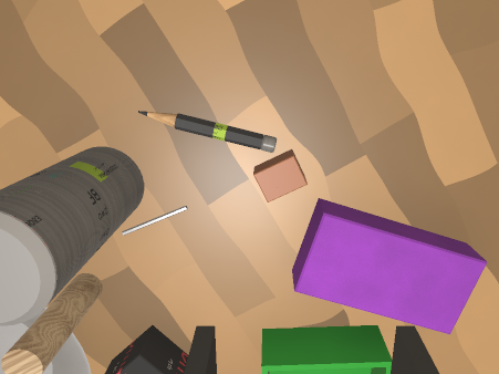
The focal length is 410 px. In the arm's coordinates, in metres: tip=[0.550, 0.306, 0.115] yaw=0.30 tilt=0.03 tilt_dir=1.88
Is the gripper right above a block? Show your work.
Block: pixel (279, 176)
Spot straight below the gripper: (284, 182)
Gap right in the picture ≈ -0.003 m
Gap up in the picture ≈ 0.003 m
Picture right, in the arm's axes = (cos(yaw), sin(yaw)) = (cos(0.30), sin(0.30)) = (0.955, 0.296)
Picture up, in the arm's axes = (-sin(yaw), cos(yaw)) = (-0.296, 0.955)
Move = gap right × picture right + gap up × picture up = -0.003 × (0.955, 0.296) + 0.003 × (-0.296, 0.955) = (-0.004, 0.002) m
Goal = tip + move = (0.550, 0.306) + (-0.004, 0.002) = (0.546, 0.308) m
Distance to move = √((-0.004)² + 0.002²) = 0.004 m
Lined up (within 0.02 m)? 0.004 < 0.02, so yes
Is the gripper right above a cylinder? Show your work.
Cylinder: pixel (51, 330)
Spot straight below the gripper: (284, 182)
Gap right in the picture ≈ -0.142 m
Gap up in the picture ≈ -0.082 m
Picture right, in the arm's axes = (cos(yaw), sin(yaw)) = (cos(0.30), sin(0.30)) = (0.955, 0.296)
Picture up, in the arm's axes = (-sin(yaw), cos(yaw)) = (-0.296, 0.955)
Move = gap right × picture right + gap up × picture up = -0.142 × (0.955, 0.296) + (-0.082) × (-0.296, 0.955) = (-0.111, -0.120) m
Goal = tip + move = (0.550, 0.306) + (-0.111, -0.120) = (0.439, 0.186) m
Distance to move = √((-0.111)² + (-0.120)²) = 0.163 m
Lined up (within 0.02 m)? 0.163 ≥ 0.02, so no
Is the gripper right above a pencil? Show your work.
Pencil: pixel (215, 131)
Spot straight below the gripper: (284, 182)
Gap right in the picture ≈ -0.046 m
Gap up in the picture ≈ 0.031 m
Picture right, in the arm's axes = (cos(yaw), sin(yaw)) = (cos(0.30), sin(0.30)) = (0.955, 0.296)
Picture up, in the arm's axes = (-sin(yaw), cos(yaw)) = (-0.296, 0.955)
Move = gap right × picture right + gap up × picture up = -0.046 × (0.955, 0.296) + 0.031 × (-0.296, 0.955) = (-0.053, 0.016) m
Goal = tip + move = (0.550, 0.306) + (-0.053, 0.016) = (0.497, 0.322) m
Distance to move = √((-0.053)² + 0.016²) = 0.055 m
Lined up (within 0.02 m)? 0.055 ≥ 0.02, so no
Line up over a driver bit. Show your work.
Driver bit: pixel (154, 220)
Spot straight below the gripper: (284, 182)
Gap right in the picture ≈ -0.093 m
Gap up in the picture ≈ -0.035 m
Picture right, in the arm's axes = (cos(yaw), sin(yaw)) = (cos(0.30), sin(0.30)) = (0.955, 0.296)
Picture up, in the arm's axes = (-sin(yaw), cos(yaw)) = (-0.296, 0.955)
Move = gap right × picture right + gap up × picture up = -0.093 × (0.955, 0.296) + (-0.035) × (-0.296, 0.955) = (-0.078, -0.061) m
Goal = tip + move = (0.550, 0.306) + (-0.078, -0.061) = (0.472, 0.245) m
Distance to move = √((-0.078)² + (-0.061)²) = 0.099 m
Lined up to begin with (within 0.02 m)? 0.099 ≥ 0.02, so no
